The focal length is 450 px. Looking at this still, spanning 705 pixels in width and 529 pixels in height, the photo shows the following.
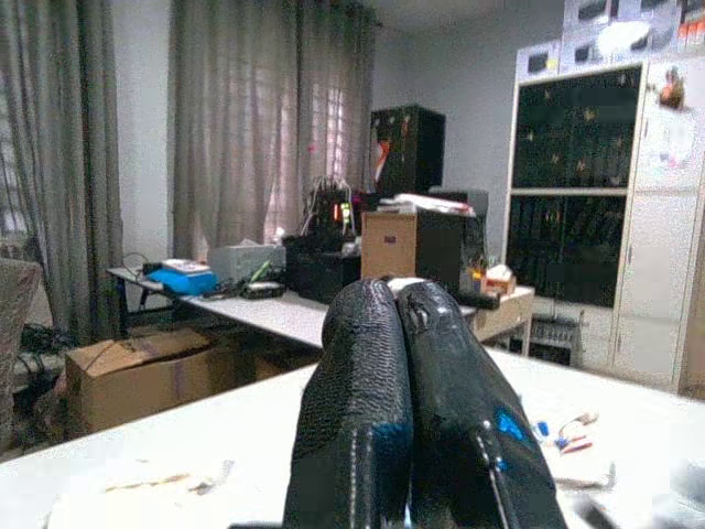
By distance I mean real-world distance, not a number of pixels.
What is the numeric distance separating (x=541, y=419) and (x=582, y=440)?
0.232 ft

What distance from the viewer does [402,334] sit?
79mm

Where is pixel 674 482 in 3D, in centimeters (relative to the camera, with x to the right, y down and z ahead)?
(40.3, 27.0, 55.1)

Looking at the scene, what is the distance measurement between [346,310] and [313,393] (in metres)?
0.02

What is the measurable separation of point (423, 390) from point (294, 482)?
2.2cm

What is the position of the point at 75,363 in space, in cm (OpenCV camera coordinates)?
(-79.0, 27.3, 124.8)

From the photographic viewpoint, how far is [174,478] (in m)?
0.50

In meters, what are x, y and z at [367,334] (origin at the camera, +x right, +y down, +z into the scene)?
(0.002, 0.011, 0.073)

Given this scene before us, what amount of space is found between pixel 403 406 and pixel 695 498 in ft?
2.16

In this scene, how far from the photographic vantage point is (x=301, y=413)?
66 millimetres

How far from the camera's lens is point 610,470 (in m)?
0.57

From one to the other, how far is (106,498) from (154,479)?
2.01 inches

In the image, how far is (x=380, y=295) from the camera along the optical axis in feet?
0.28

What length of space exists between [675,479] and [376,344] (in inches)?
26.85

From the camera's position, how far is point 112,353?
1.35 m

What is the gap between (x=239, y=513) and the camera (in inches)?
19.47

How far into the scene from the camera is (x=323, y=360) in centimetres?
7.4

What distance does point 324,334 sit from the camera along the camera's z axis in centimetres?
9.0
